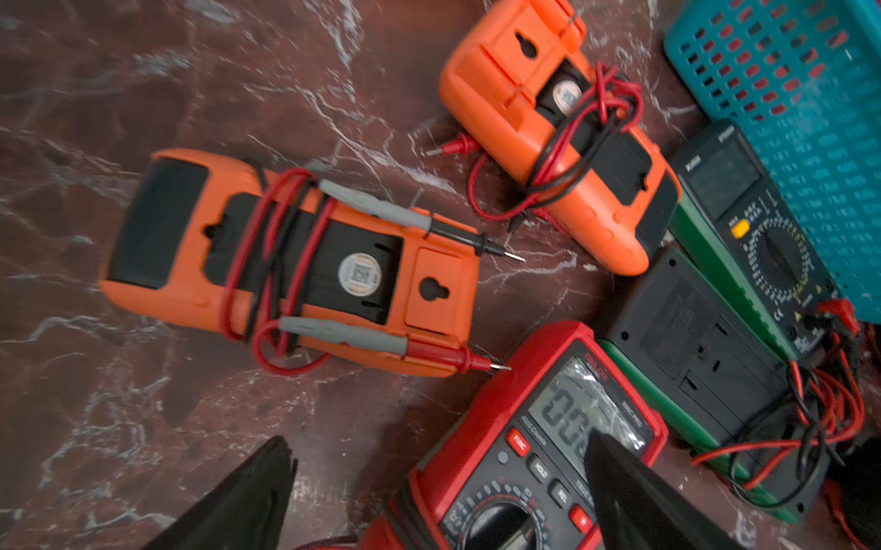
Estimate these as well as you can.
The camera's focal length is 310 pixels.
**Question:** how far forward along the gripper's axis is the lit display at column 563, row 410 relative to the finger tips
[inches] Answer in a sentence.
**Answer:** Looking down the gripper's axis, the fingertips are behind the lit display at column 563, row 410 by 1.9 in.

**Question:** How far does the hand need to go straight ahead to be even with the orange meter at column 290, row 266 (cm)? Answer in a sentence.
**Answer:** Along the tool axis, the orange meter at column 290, row 266 sits beyond the tool tip by 6.7 cm.

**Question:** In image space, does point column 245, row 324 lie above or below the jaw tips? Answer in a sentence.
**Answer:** In the photo, point column 245, row 324 is above the jaw tips.

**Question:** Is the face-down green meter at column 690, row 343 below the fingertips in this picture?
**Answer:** No.

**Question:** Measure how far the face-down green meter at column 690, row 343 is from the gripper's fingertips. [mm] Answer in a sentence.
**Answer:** The separation between the fingertips and the face-down green meter at column 690, row 343 measures 193 mm.

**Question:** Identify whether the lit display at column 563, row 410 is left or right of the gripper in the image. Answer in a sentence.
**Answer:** To line up with the lit display at column 563, row 410, the gripper must shift right.

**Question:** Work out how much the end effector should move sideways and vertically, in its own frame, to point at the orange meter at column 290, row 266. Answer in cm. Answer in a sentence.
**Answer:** Move the gripper 6.9 cm to the left and 2.6 cm up.

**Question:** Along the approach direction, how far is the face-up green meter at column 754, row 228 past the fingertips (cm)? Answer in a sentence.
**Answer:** Depth-wise, along the approach, the face-up green meter at column 754, row 228 lies in front of the fingers by 15.4 cm.

